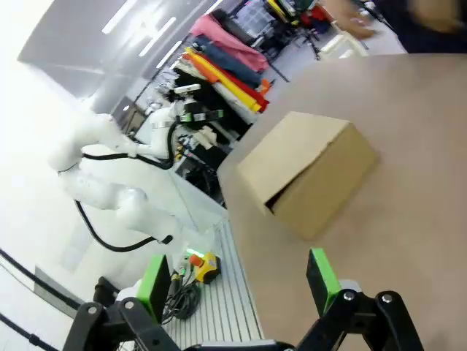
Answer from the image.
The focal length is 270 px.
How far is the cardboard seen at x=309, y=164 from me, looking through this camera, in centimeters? Roughly 37.7 cm.
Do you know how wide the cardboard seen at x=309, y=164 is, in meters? The cardboard seen at x=309, y=164: about 0.180 m.
